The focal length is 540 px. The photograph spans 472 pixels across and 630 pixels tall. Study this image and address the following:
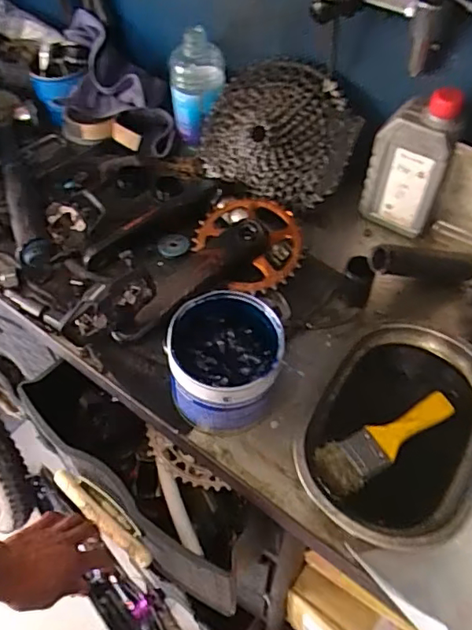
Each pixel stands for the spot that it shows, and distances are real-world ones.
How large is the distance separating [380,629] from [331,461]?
0.427 m

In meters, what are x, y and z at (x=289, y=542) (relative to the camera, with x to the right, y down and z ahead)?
(0.075, 0.324, 0.800)

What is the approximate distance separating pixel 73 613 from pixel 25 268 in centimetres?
86.7

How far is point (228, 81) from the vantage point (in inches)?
26.65

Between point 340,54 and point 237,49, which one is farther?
point 237,49

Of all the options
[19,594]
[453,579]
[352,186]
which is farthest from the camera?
[352,186]

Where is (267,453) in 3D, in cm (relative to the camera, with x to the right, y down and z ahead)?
(2.8, 12.6, 50.5)

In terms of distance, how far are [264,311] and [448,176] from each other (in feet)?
0.899

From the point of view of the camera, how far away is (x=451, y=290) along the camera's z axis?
61.2 cm

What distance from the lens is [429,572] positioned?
0.443 metres

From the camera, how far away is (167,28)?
74.3 cm

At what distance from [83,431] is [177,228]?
270mm

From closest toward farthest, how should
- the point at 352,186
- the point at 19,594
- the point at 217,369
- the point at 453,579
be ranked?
the point at 453,579 < the point at 217,369 < the point at 19,594 < the point at 352,186

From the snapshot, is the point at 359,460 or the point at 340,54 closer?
the point at 359,460

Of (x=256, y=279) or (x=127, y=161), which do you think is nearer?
(x=256, y=279)

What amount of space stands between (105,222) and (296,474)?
36.0 centimetres

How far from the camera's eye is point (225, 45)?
70.9cm

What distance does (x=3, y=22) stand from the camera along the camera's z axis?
2.696 feet

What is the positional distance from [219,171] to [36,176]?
248 mm

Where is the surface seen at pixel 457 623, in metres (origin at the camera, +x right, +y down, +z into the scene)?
(0.163, 0.226, 0.423)

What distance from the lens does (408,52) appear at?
0.546 m

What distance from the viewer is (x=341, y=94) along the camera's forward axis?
2.006 feet

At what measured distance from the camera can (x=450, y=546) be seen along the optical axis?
1.506ft
